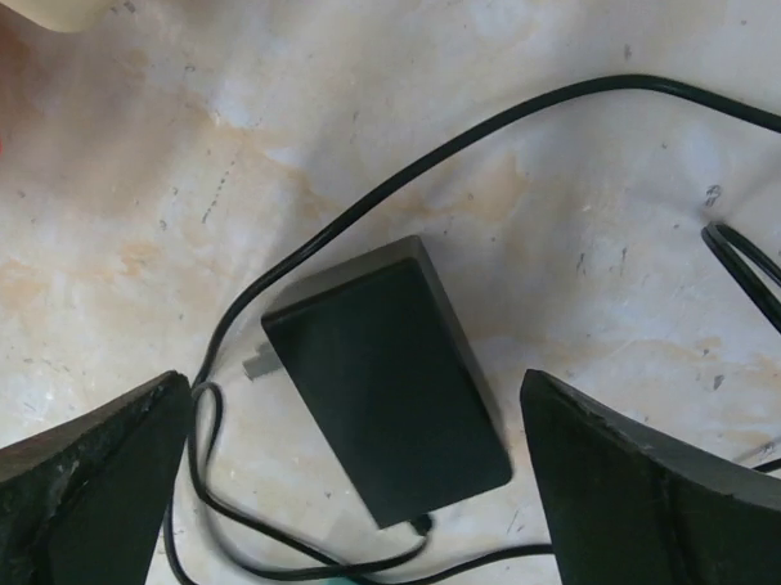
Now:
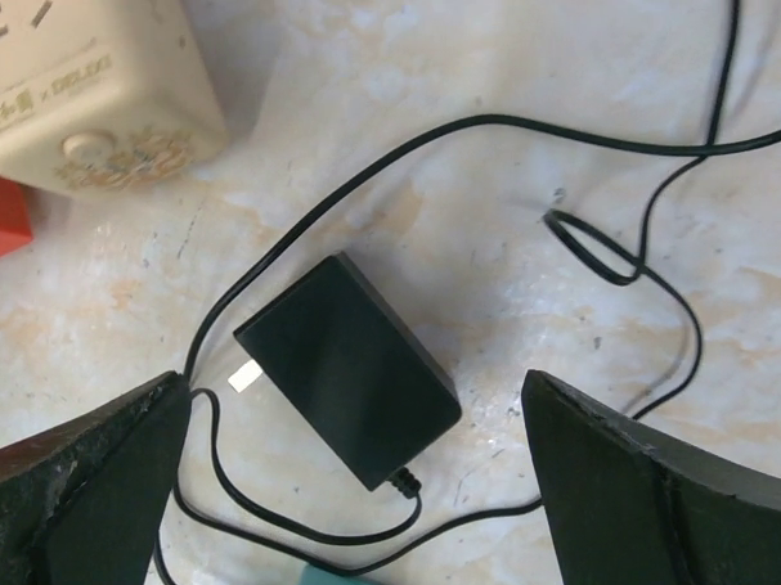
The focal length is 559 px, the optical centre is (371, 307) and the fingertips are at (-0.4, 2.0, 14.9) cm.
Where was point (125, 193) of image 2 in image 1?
[138, 135]
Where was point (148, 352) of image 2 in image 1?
[164, 330]
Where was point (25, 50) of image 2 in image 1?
out of view
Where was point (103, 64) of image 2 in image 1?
out of view
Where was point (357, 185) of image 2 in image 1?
[445, 156]
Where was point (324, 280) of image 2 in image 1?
[389, 283]
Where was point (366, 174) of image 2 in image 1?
[459, 142]
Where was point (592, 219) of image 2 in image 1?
[752, 232]
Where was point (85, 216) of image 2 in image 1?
[88, 159]
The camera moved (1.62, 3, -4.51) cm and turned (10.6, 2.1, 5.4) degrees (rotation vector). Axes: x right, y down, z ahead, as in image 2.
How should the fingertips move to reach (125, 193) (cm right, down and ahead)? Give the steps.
Match in image 1: (138, 135)
Lens distortion: small
Without the rotation = (138, 135) rotated by (-10.6, -2.1, -5.4) degrees = (112, 264)
Shift in y = 264 - 193 = 71 px
Pixels from centre = 264 - 307 = -43 px
Depth = (focal length * move down - pixels from centre * move ahead) / shift = (559 * 3 - (-43) * (-4.51)) / 71 = (1677 - 193.93) / 71 = 1483.07 / 71 = 20.9 cm
Right of the camera = (x - centre x) * depth / focal length = (125 - 371) * 20.9 / 559 = -9.2 cm
Down from the camera = (y - centre y) * depth / focal length = (193 - 307) * 20.9 / 559 = -4.3 cm
From the fingertips = (right, down, depth) - fingertips = (-9.2, -4.3, 20.9) - (-0.4, 2.0, 14.9) = (-8.8, -6.3, 6.0) cm
Between the fingers? no
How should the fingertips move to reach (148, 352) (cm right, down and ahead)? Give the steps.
Match in image 1: (164, 330)
Lens distortion: small
Without the rotation = (164, 330) rotated by (-10.6, -2.1, -5.4) degrees = (142, 458)
Shift in y = 458 - 352 = 106 px
Pixels from centre = 458 - 307 = 151 px
Depth = (focal length * move down - pixels from centre * move ahead) / shift = (559 * 3 - 151 * (-4.51)) / 106 = (1677 - (-681.01)) / 106 = 2358.01 / 106 = 22.2 cm
Right of the camera = (x - centre x) * depth / focal length = (148 - 371) * 22.2 / 559 = -8.9 cm
Down from the camera = (y - centre y) * depth / focal length = (352 - 307) * 22.2 / 559 = 1.8 cm
From the fingertips = (right, down, depth) - fingertips = (-8.9, 1.8, 22.2) - (-0.4, 2.0, 14.9) = (-8.5, -0.2, 7.3) cm
Between the fingers? no
